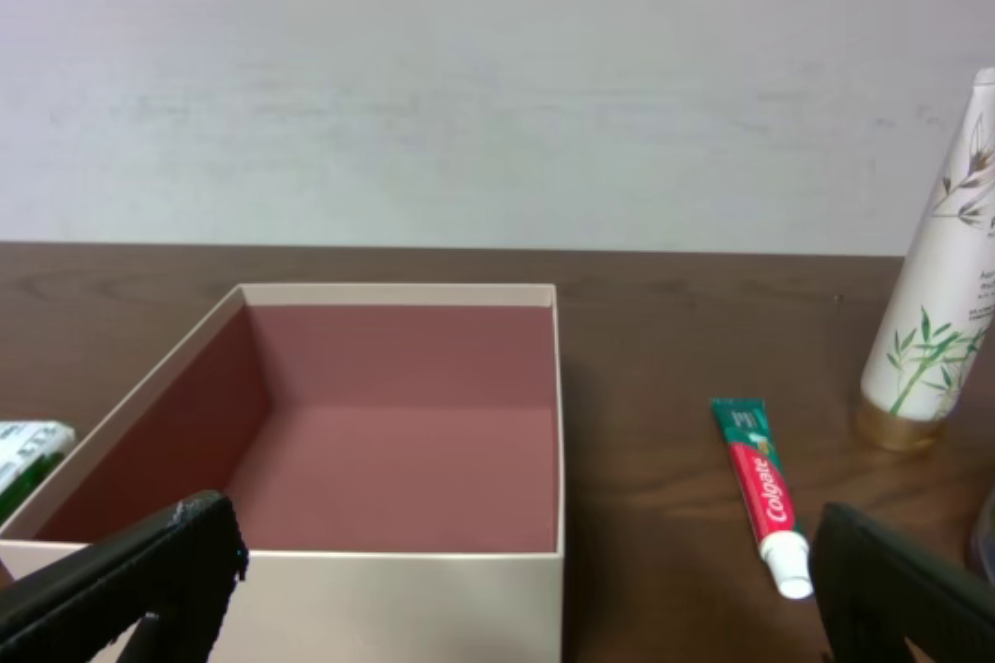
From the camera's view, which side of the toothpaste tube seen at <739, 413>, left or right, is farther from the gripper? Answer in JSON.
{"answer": "right"}
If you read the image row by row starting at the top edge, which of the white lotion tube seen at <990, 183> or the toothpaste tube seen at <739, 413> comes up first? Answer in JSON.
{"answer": "the white lotion tube"}
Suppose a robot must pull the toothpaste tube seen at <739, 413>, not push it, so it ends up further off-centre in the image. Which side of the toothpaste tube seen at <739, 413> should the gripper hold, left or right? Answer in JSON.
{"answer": "right"}
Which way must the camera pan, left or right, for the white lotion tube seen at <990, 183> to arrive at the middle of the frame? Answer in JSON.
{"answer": "right"}
